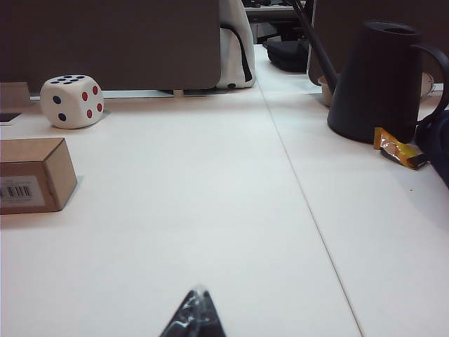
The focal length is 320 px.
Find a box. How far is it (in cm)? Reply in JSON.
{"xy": [38, 178], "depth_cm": 35.4}
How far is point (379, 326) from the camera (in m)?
0.245
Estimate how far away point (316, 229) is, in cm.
34.3
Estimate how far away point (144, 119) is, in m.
0.638
